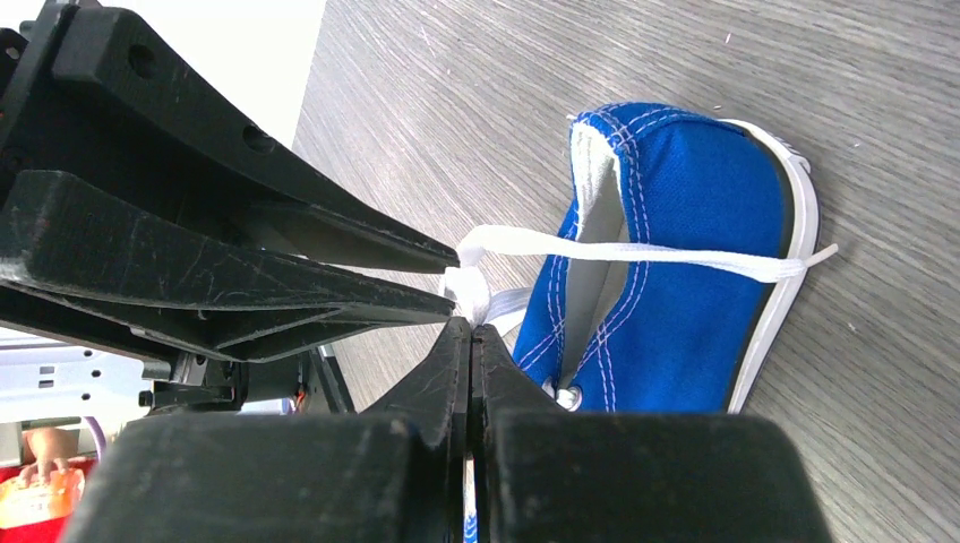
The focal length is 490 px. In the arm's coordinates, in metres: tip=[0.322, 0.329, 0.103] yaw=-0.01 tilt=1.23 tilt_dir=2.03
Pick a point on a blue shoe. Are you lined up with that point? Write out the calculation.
Blue shoe: pixel (648, 334)
Spot straight below the gripper: (544, 328)
Gap right in the image ≈ 0.025 m
Gap up in the image ≈ -0.002 m
Image right, in the arm's axes = (cos(yaw), sin(yaw)) = (cos(-0.01), sin(-0.01)) = (1.000, -0.010)
Image up, in the arm's axes = (-sin(yaw), cos(yaw)) = (0.010, 1.000)
Move = gap right · image right + gap up · image up = 0.025 · (1.000, -0.010) + (-0.002) · (0.010, 1.000) = (0.025, -0.002) m
New position = tip + move = (0.322, 0.329) + (0.025, -0.002) = (0.347, 0.327) m
Distance to move = √(0.025² + (-0.002)²) = 0.025 m
Lined up (within 0.02 m)? 0.025 ≥ 0.02, so no
